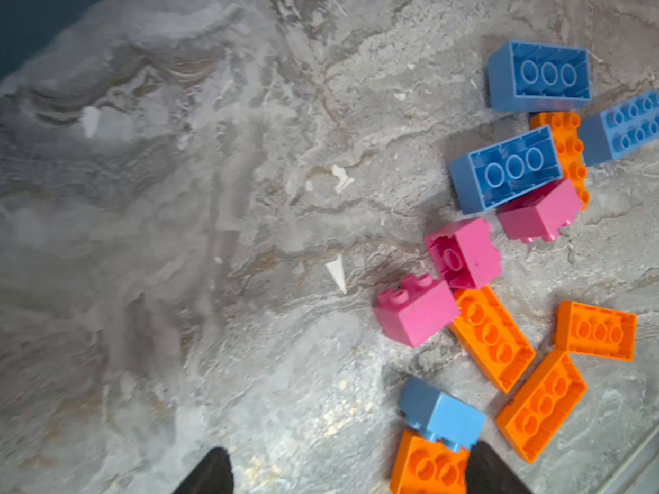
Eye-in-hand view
[request] To keep a tool well away from the small blue brick at (444, 420), on which side of the orange brick at (550, 393) should it wait, right or left in the image?
[reply] right
[request] In a top-bottom mirrored copy of this photo, which side shows the orange brick at (550, 393), left or right?
[reply] right
